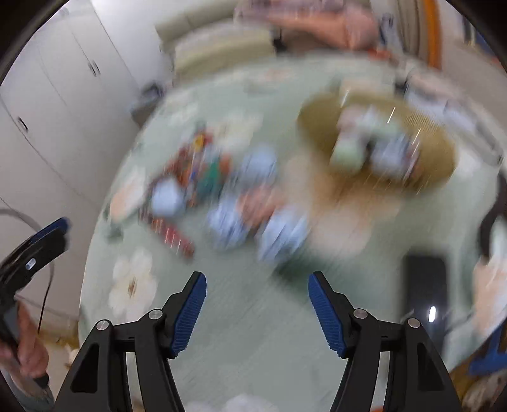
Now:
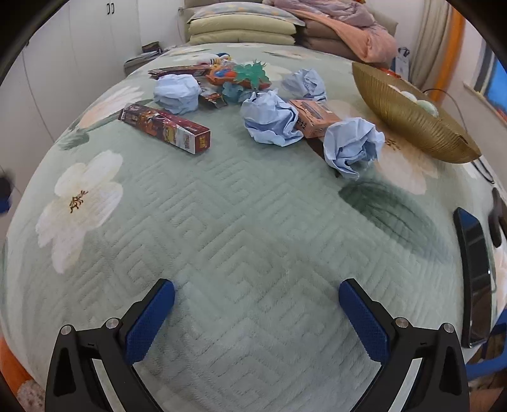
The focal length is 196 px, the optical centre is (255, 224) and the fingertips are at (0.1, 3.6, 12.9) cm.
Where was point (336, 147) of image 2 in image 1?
[263, 248]
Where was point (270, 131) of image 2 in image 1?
[224, 240]
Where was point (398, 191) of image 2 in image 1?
[323, 264]
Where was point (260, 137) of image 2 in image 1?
[220, 243]
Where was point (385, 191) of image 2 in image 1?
[308, 267]
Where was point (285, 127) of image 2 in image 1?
[233, 235]
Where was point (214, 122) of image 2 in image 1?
[196, 223]
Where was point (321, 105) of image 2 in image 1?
[268, 185]
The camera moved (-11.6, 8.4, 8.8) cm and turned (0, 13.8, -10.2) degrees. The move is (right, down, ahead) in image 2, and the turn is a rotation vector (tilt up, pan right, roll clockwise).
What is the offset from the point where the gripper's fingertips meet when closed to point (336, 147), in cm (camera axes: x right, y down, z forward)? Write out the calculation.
In image 1: (263, 248)
Lens distortion: too large to triangulate
Estimated depth ≈ 13.9 cm
Right of the camera ≈ 6.5 cm
Down from the camera ≈ -6.1 cm
From the fingertips = (right, down, depth) − fingertips = (6.5, -6.1, 13.9) − (0.1, 3.6, 12.9) = (6.4, -9.7, 1.0) cm
If I closed now, would that point be between the fingertips? no
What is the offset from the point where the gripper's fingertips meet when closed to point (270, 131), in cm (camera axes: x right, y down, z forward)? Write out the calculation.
In image 1: (224, 240)
Lens distortion: small
Without the rotation = (224, 240) rotated by (0, -13.8, 10.2) degrees = (170, 231)
Shift in x = 170 − 270 = -100 px
Pixels from centre = 170 − 255 = -85 px
Depth = (focal length × move right − pixels from centre × move ahead) ÷ shift = (196 × (-11.6) − (-85) × 8.8) ÷ (-100) = (-2273.6 − (-748)) ÷ (-100) = -1525.6 ÷ (-100) = 15.3 cm
Right of the camera ≈ 1.3 cm
Down from the camera ≈ -7.9 cm
From the fingertips = (right, down, depth) − fingertips = (1.3, -7.9, 15.3) − (0.1, 3.6, 12.9) = (1.2, -11.5, 2.4) cm
If I closed now, would that point be between the fingertips? no
